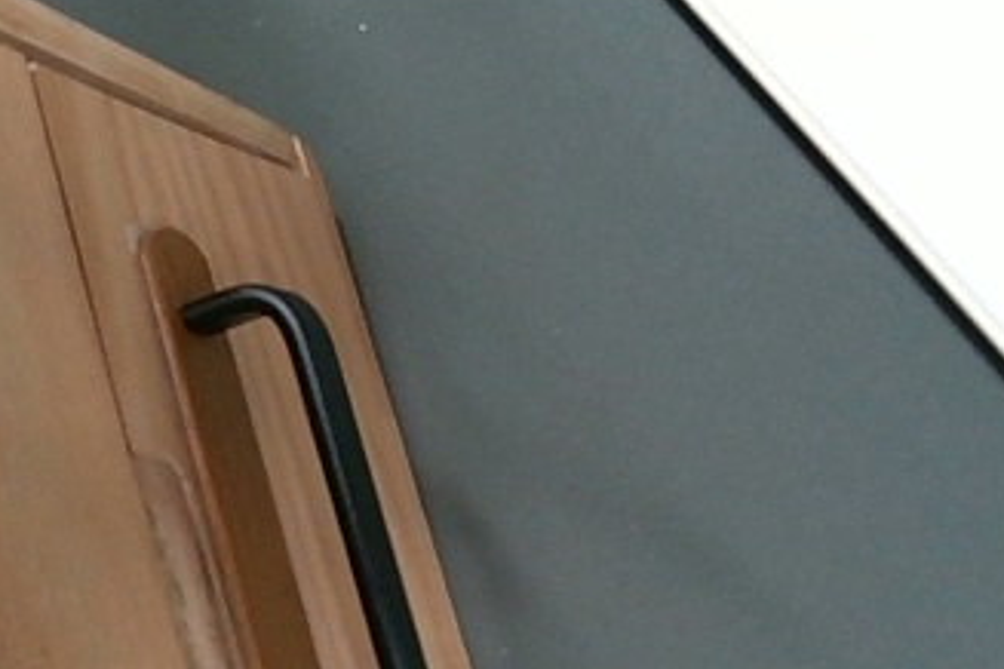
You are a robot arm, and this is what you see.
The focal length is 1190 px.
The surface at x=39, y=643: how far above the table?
217 mm
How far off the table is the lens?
381 mm
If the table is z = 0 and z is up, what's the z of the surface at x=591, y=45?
0 mm
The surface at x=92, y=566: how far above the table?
197 mm
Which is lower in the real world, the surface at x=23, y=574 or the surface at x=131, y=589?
the surface at x=131, y=589
